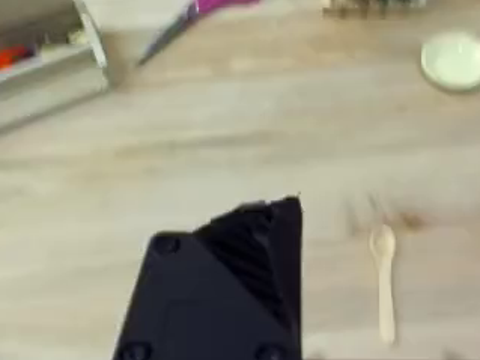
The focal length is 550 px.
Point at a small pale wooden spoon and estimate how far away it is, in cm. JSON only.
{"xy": [382, 243], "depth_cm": 52.9}
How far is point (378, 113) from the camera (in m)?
0.61
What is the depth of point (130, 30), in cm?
69.2
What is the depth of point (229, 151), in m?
0.59
